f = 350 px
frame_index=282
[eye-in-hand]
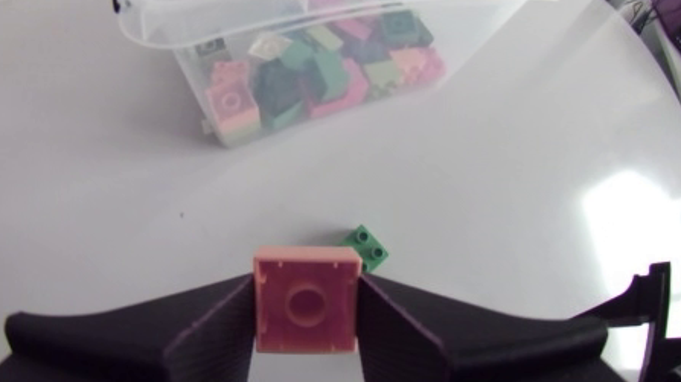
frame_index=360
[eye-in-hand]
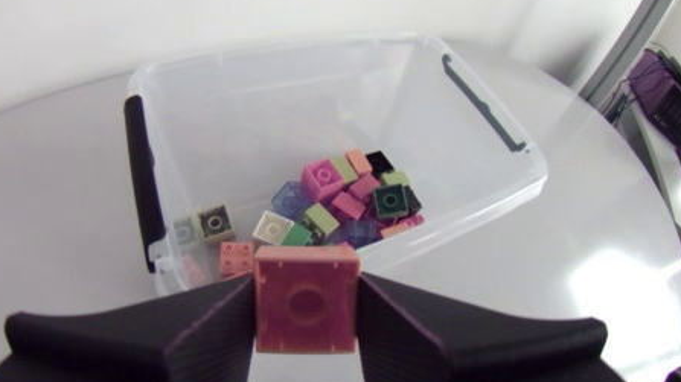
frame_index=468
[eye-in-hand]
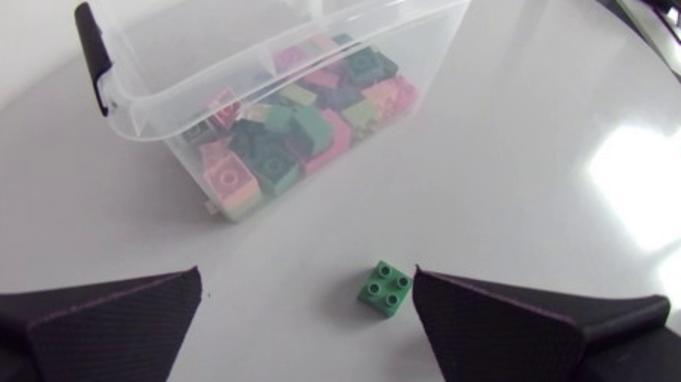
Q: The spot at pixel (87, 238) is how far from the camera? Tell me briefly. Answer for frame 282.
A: Roughly 8.9 in from the viewpoint.
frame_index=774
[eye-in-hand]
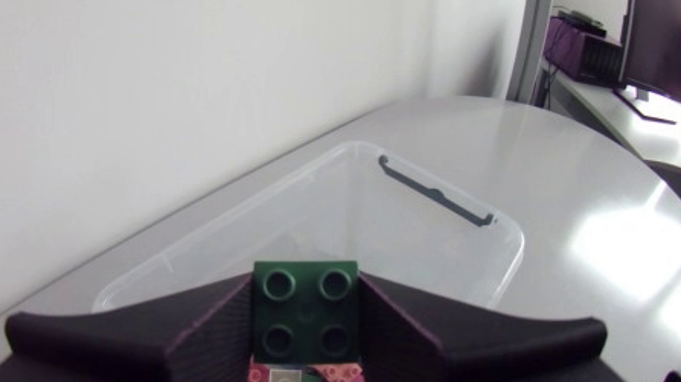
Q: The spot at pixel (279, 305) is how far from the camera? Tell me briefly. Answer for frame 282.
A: 3.9 in, roughly.
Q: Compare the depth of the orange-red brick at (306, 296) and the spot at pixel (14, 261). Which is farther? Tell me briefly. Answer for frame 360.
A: The spot at pixel (14, 261), by depth.
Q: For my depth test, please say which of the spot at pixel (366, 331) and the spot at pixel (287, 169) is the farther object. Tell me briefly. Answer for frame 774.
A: The spot at pixel (287, 169) is further.
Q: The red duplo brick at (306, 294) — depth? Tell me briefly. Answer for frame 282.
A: Roughly 3.9 in from the viewpoint.
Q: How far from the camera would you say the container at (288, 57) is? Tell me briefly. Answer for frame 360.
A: 10.3 in from the camera.
